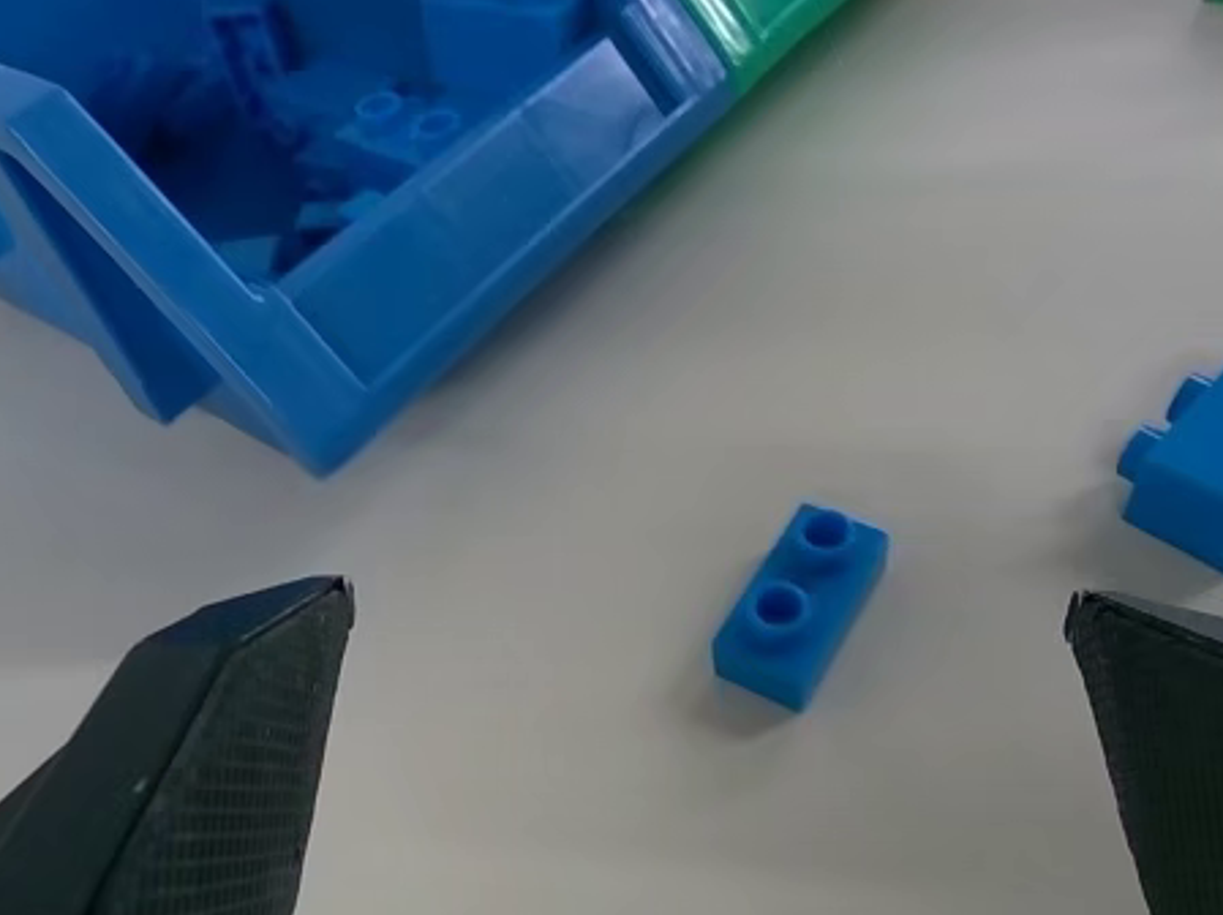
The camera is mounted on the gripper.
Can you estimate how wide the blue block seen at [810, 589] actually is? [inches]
0.6 inches.

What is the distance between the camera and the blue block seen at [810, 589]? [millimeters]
167 millimeters.

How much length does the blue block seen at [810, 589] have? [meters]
0.032 meters.

